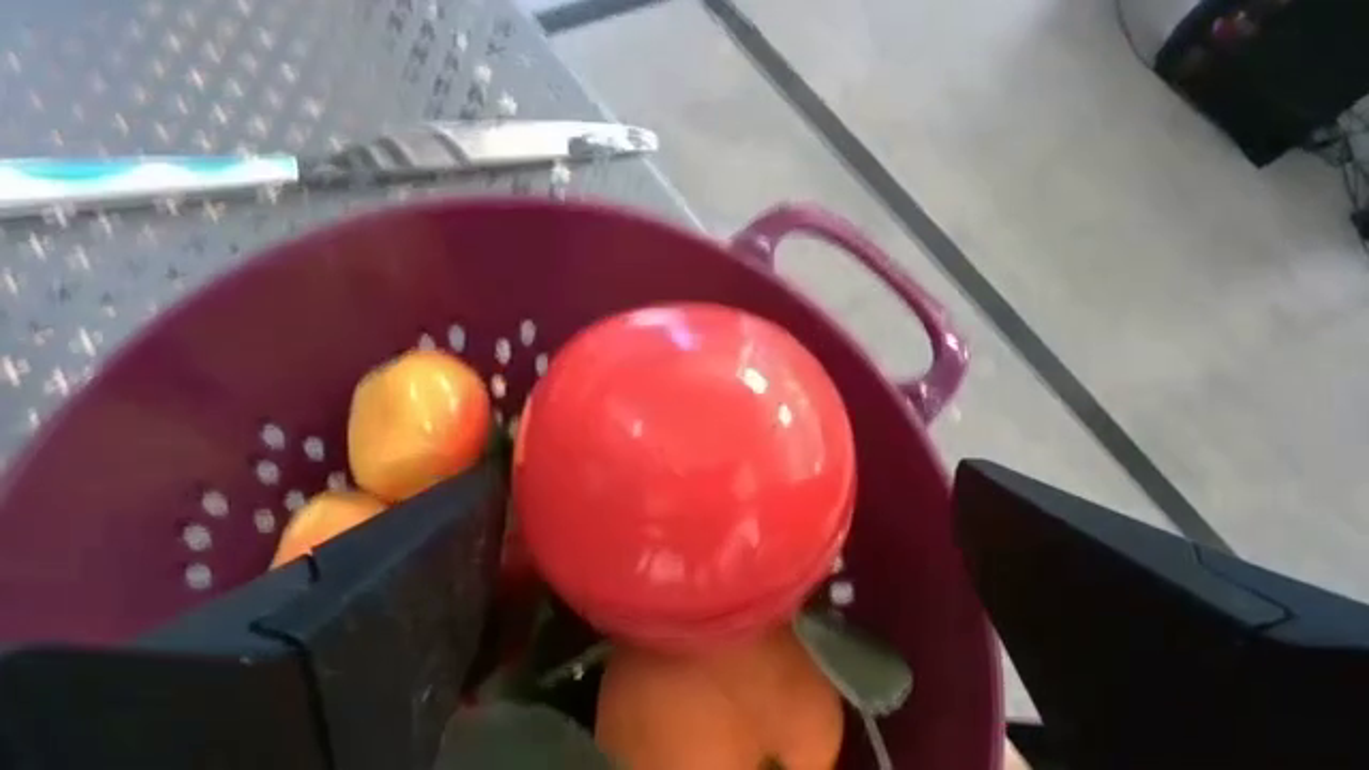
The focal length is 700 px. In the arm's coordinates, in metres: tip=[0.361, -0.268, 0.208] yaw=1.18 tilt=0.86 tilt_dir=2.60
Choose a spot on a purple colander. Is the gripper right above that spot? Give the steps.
Purple colander: pixel (129, 535)
Spot straight below the gripper: (746, 500)
Error right in the picture: about -0.097 m
Error up in the picture: about -0.005 m
Picture right, in the arm's axes = (cos(yaw), sin(yaw)) = (cos(1.18), sin(1.18)) = (0.381, 0.925)
Picture up, in the arm's axes = (-sin(yaw), cos(yaw)) = (-0.925, 0.381)
Move = error right * picture right + error up * picture up = -0.097 * (0.381, 0.925) + (-0.005) * (-0.925, 0.381) = (-0.032, -0.092) m
New position = tip + move = (0.361, -0.268) + (-0.032, -0.092) = (0.329, -0.360) m
Length of the move = sqrt((-0.032)^2 + (-0.092)^2) = 0.097 m
Lined up (within 0.02 m)? 0.097 >= 0.02, so no
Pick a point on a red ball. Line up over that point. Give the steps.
Red ball: pixel (685, 473)
Spot straight below the gripper: (746, 500)
Error right in the picture: about -0.012 m
Error up in the picture: about -0.002 m
Picture right, in the arm's axes = (cos(yaw), sin(yaw)) = (cos(1.18), sin(1.18)) = (0.381, 0.925)
Picture up, in the arm's axes = (-sin(yaw), cos(yaw)) = (-0.925, 0.381)
Move = error right * picture right + error up * picture up = -0.012 * (0.381, 0.925) + (-0.002) * (-0.925, 0.381) = (-0.003, -0.012) m
New position = tip + move = (0.361, -0.268) + (-0.003, -0.012) = (0.358, -0.280) m
Length of the move = sqrt((-0.003)^2 + (-0.012)^2) = 0.012 m
Lined up before moving (within 0.02 m)? 0.012 < 0.02, so yes
